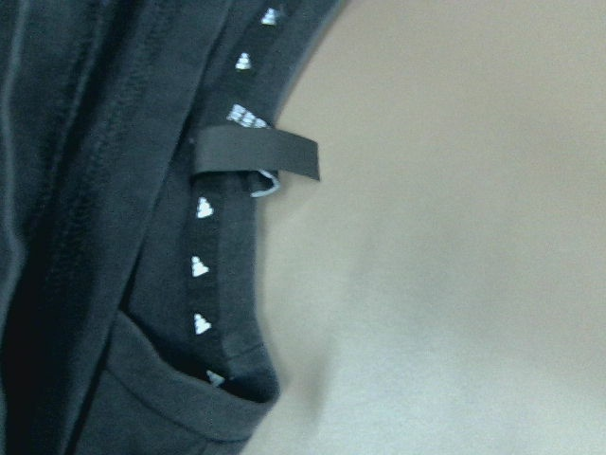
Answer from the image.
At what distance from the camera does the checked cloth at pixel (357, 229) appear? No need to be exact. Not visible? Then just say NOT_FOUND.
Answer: NOT_FOUND
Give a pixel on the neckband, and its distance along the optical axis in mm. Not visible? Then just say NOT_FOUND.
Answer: (201, 284), 159 mm
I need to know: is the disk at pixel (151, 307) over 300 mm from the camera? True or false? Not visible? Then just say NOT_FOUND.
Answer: NOT_FOUND
